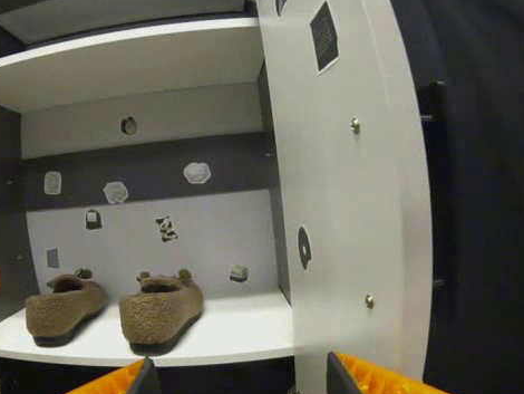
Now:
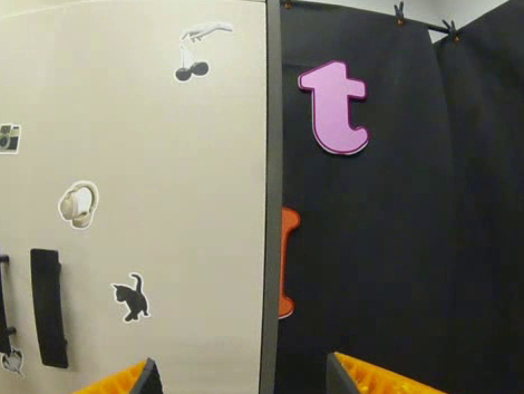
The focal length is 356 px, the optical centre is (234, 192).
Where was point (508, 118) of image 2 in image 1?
[497, 44]
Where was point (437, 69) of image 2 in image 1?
[421, 5]
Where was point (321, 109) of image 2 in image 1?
hidden
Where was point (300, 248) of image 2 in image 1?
hidden
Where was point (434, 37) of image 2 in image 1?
out of view
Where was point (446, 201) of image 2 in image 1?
[451, 126]
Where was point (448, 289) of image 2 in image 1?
[468, 211]
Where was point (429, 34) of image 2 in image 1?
out of view
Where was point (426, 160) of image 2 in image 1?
[425, 88]
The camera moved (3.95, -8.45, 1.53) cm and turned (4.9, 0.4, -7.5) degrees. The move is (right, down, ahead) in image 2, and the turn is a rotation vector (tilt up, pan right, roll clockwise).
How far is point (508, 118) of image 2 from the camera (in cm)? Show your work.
Match in image 1: (497, 44)
Lens distortion: too large to triangulate
Depth ≈ 74.9 cm
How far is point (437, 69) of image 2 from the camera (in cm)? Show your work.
Match in image 1: (421, 5)
Lens distortion: too large to triangulate
Depth ≈ 96.3 cm
